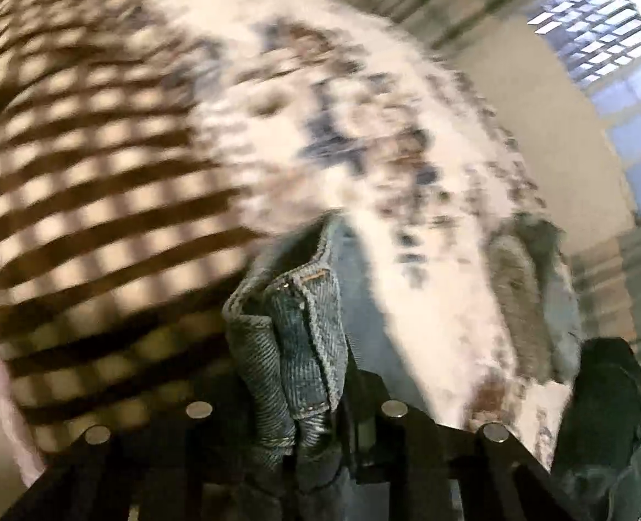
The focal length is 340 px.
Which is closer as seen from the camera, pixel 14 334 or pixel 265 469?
pixel 265 469

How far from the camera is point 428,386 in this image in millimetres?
298

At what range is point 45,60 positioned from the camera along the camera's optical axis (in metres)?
0.14

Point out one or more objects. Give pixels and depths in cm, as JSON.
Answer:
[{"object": "brown checked blanket", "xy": [81, 191], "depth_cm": 15.4}, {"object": "jeans", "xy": [290, 339], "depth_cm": 7.4}, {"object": "bed", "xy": [235, 75], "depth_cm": 26.2}]

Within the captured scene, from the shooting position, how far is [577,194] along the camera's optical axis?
1292 mm

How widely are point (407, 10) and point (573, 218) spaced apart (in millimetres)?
1380

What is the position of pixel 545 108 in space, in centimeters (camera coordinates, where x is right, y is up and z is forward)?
(113.9, 74.1, 127.2)

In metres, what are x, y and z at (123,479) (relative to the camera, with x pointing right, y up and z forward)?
(-0.042, -0.049, 0.053)

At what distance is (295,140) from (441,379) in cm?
27.4

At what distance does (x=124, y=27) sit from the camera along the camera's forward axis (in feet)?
0.65

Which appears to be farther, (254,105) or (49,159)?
(254,105)

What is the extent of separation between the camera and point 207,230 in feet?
0.66

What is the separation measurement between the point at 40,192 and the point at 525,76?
1879 mm

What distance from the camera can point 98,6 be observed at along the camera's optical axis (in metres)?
0.18

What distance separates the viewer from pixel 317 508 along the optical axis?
78 millimetres

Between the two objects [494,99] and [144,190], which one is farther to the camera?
[494,99]

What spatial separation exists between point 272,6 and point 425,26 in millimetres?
1496

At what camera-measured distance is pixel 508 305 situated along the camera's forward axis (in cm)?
50.5
